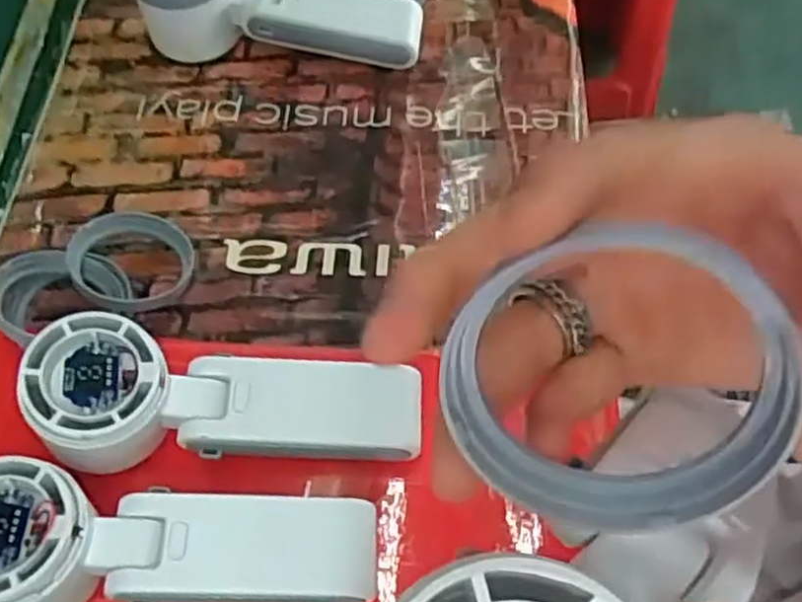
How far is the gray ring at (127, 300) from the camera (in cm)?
39.0
